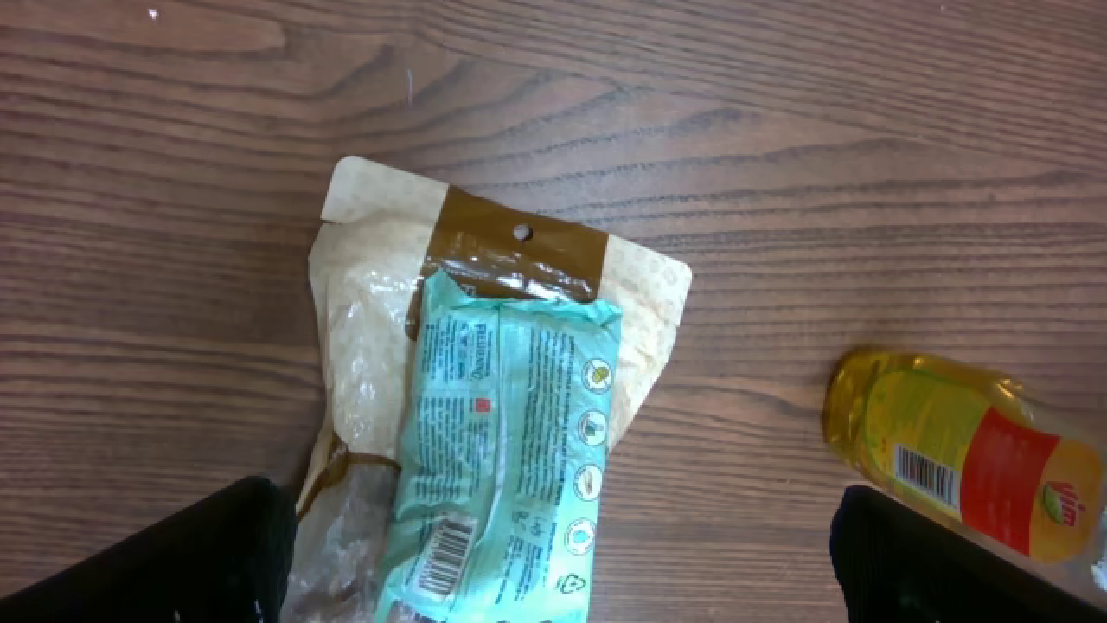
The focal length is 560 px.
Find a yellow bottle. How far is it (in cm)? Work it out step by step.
Location: (931, 423)
Edges: (944, 514), (1005, 377)
Apparent span = sqrt((1005 - 944)^2 + (514 - 377)^2) = 150 px
Real span ≈ 5.9 cm
Depth = focal length * real span / apparent span = 560 * 5.9 / 150 = 22.0 cm
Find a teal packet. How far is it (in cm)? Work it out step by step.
Location: (486, 561)
Edges: (400, 446), (604, 470)
Apparent span = sqrt((604 - 400)^2 + (470 - 446)^2) = 205 px
Real span ≈ 7.4 cm
Depth = focal length * real span / apparent span = 560 * 7.4 / 205 = 20.2 cm
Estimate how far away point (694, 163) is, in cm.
24.4
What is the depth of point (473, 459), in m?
0.201
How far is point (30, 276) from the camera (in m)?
0.207
